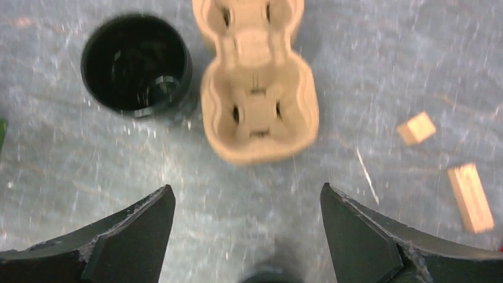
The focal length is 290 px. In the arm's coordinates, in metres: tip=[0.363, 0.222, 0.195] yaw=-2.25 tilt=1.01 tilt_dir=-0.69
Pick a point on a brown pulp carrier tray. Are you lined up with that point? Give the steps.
Brown pulp carrier tray: pixel (258, 89)
Going straight down, the gripper lands at: (246, 193)
Offset right in the picture ≈ 0.012 m
Offset up in the picture ≈ 0.109 m
Picture right, in the arm's axes = (cos(yaw), sin(yaw)) = (cos(-2.25), sin(-2.25)) = (-0.628, -0.778)
Picture up, in the arm's axes = (-sin(yaw), cos(yaw)) = (0.778, -0.628)
Move = offset right · picture right + offset up · picture up = 0.012 · (-0.628, -0.778) + 0.109 · (0.778, -0.628) = (0.077, -0.078) m
Goal = tip + move = (0.363, 0.222) + (0.077, -0.078) = (0.440, 0.144) m
Distance to move = √(0.077² + (-0.078)²) = 0.110 m
Lined up (within 0.02 m)? 0.110 ≥ 0.02, so no
